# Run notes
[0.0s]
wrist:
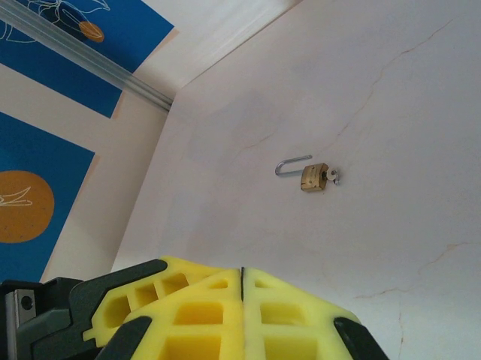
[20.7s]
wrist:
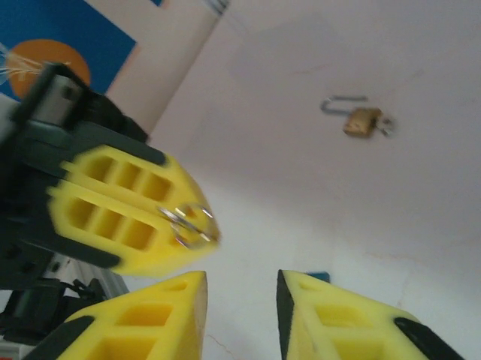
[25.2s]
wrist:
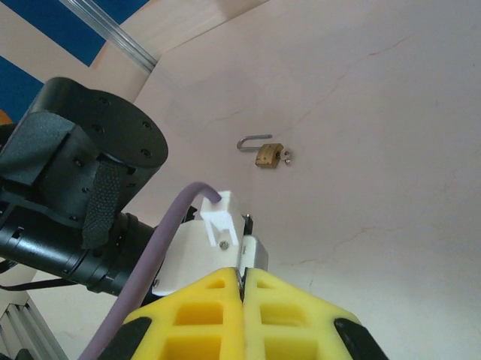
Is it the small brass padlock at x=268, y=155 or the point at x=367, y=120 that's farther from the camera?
Probably the small brass padlock at x=268, y=155.
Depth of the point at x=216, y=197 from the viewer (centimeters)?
17.7 cm or so.
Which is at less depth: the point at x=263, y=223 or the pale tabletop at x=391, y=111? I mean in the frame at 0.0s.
It's the pale tabletop at x=391, y=111.
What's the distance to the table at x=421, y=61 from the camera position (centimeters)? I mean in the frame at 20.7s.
Depth: 28.6 cm.
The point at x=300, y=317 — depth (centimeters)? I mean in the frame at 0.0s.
Its depth is about 7.1 cm.
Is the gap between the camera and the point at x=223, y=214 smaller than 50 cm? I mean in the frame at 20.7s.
Yes
